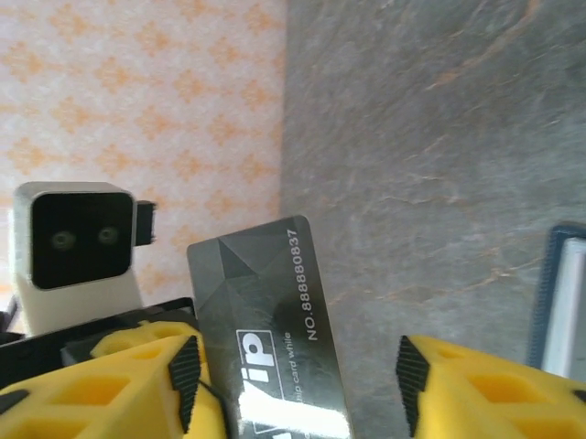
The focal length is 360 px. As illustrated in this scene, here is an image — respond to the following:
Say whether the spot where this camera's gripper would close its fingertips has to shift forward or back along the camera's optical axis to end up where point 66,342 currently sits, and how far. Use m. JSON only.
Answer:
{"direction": "forward", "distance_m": 0.056}

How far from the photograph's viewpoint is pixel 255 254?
9.5 centimetres

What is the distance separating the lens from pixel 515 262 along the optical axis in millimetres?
243

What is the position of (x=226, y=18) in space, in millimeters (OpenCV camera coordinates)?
(-130, -367, 658)

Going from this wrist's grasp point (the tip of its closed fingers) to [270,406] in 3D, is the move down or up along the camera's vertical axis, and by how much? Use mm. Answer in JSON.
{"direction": "down", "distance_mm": 17}

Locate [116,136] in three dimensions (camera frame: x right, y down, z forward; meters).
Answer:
(-0.308, -0.137, 0.609)

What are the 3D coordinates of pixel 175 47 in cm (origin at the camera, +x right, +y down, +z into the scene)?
(-21.6, -30.1, 63.1)

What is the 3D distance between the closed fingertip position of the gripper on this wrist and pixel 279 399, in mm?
15

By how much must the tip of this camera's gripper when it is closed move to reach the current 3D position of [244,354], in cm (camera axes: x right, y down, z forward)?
(-1.6, 0.4, 0.9)

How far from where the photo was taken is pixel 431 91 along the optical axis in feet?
1.020

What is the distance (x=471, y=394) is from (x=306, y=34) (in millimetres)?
580

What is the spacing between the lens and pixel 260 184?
2.326 ft

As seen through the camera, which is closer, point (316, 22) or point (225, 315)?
point (225, 315)

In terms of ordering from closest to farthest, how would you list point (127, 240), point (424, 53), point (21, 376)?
1. point (21, 376)
2. point (127, 240)
3. point (424, 53)

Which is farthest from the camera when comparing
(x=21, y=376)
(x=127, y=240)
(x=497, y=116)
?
(x=497, y=116)

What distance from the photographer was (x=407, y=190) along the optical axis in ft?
1.116

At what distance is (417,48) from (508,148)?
14.0 centimetres

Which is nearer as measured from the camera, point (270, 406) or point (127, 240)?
point (270, 406)

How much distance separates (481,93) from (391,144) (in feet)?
0.352

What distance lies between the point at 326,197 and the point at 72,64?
0.467 m

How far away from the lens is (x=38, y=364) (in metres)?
0.141

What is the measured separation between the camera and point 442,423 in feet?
0.221

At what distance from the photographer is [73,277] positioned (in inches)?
6.11

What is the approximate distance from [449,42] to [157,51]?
51.4 cm

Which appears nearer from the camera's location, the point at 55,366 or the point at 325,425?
the point at 325,425

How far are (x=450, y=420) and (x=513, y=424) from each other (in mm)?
11

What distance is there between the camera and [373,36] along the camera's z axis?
1.282ft
